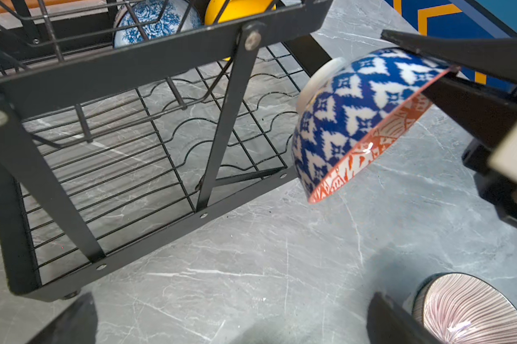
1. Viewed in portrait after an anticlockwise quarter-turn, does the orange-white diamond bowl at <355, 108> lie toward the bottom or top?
top
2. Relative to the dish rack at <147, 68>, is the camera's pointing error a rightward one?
yes
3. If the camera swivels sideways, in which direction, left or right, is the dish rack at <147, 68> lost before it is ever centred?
right
